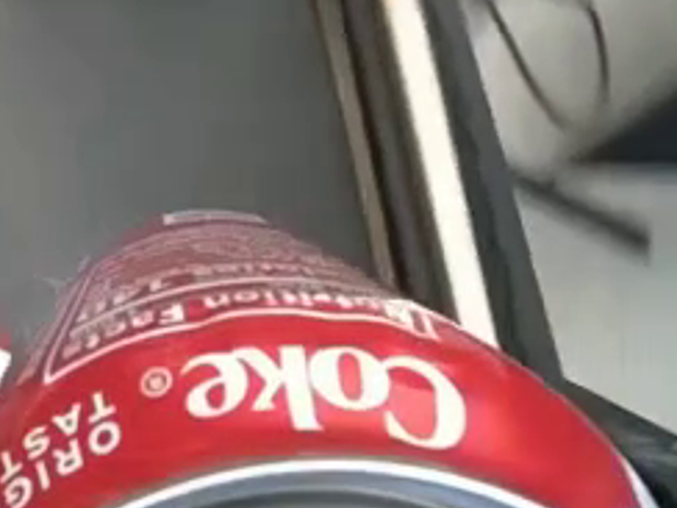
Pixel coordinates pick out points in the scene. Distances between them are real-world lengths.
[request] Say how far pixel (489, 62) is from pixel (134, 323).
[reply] 151.0cm
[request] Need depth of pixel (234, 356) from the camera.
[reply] 6.8cm
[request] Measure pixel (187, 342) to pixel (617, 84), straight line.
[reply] 163.6cm
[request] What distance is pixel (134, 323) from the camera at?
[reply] 7.6cm
